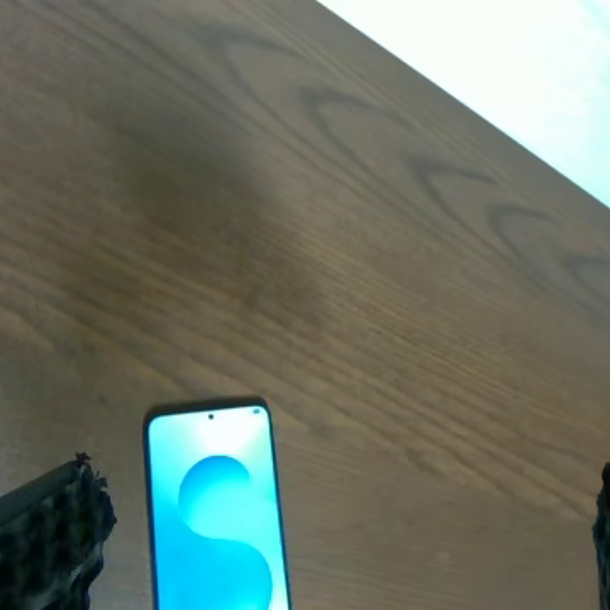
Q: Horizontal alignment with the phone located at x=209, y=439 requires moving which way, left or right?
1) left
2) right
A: 1
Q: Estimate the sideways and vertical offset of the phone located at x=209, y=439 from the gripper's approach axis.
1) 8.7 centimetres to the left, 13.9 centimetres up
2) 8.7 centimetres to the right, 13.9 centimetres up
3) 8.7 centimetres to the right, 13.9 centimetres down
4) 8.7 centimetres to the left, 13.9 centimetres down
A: 4
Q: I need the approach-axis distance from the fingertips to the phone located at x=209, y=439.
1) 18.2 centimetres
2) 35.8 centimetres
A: 1
